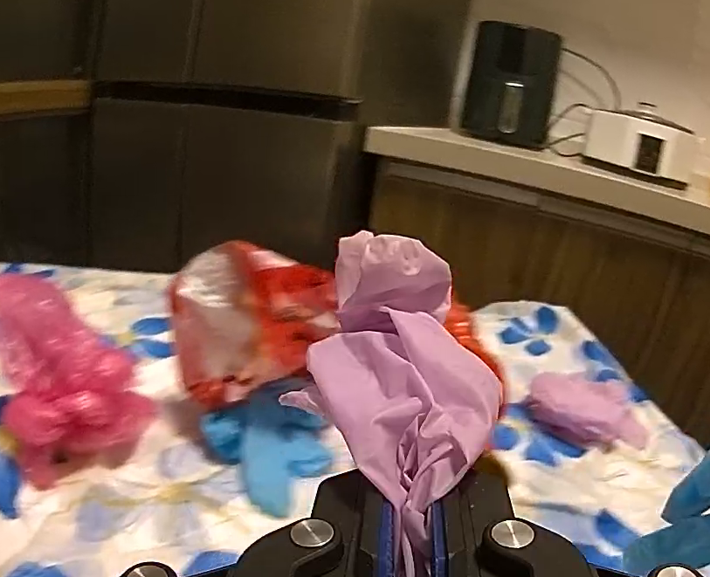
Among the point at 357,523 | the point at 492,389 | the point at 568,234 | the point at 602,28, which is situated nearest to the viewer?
the point at 357,523

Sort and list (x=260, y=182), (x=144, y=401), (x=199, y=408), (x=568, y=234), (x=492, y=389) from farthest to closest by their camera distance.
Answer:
(x=260, y=182) > (x=568, y=234) > (x=199, y=408) > (x=144, y=401) > (x=492, y=389)

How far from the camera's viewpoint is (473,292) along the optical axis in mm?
1016

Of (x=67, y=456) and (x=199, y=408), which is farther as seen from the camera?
(x=199, y=408)

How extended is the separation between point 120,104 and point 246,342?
105.4 centimetres

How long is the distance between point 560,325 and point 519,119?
725mm

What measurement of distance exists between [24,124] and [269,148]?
67.2cm

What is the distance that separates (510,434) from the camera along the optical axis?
1.172ft

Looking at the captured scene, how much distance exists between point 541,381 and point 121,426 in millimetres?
300

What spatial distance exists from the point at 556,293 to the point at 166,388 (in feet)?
2.55

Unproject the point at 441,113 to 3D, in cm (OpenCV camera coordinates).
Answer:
(22.5, -47.1, 136.6)

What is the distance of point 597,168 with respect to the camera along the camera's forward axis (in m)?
1.11

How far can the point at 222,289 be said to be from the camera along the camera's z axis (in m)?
0.30

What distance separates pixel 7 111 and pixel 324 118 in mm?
766

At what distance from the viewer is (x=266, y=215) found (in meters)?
1.01

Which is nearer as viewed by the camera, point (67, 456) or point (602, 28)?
point (67, 456)

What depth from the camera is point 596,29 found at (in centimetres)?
123.1

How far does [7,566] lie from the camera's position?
18.3 cm

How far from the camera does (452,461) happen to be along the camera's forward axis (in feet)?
0.31

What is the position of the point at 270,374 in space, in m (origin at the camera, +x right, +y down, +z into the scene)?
(-0.048, 0.047, 0.294)

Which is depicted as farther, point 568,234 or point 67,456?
point 568,234

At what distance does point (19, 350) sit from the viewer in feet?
0.83

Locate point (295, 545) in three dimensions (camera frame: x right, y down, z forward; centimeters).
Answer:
(-1.0, 4.0, 7.6)
